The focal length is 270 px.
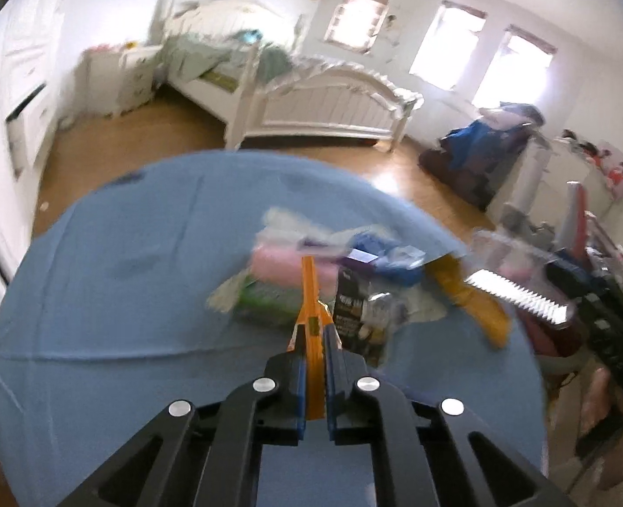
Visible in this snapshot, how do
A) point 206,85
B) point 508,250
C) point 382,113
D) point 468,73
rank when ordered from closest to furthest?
1. point 508,250
2. point 206,85
3. point 382,113
4. point 468,73

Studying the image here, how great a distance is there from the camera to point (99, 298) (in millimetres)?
148

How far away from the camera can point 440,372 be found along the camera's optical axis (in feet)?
0.658

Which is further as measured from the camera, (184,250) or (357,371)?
(184,250)

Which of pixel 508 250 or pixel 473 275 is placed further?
pixel 473 275

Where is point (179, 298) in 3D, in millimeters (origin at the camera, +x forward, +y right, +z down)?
(176, -94, 31)

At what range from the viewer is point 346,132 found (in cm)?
205.2

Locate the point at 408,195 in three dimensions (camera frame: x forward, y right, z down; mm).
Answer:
(1926, 724, -440)

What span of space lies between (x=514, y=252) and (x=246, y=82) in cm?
140.6

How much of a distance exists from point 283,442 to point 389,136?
112.37 inches

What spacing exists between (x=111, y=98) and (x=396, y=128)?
2.663 metres

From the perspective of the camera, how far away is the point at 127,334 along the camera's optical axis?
142 millimetres

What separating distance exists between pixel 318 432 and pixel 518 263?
19.0 centimetres

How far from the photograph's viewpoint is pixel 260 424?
0.061m

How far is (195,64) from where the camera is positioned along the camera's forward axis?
1.562 m

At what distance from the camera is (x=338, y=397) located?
0.071 m

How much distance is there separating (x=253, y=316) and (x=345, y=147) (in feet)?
7.637

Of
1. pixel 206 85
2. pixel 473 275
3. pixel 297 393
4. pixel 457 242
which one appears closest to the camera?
pixel 297 393

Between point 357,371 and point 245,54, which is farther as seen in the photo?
point 245,54

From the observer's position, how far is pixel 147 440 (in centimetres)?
4.6

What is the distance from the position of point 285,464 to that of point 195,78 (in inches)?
86.29

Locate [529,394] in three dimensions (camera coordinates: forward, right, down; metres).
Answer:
(0.199, 0.246, 0.156)

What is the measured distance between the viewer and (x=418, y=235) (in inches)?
13.36
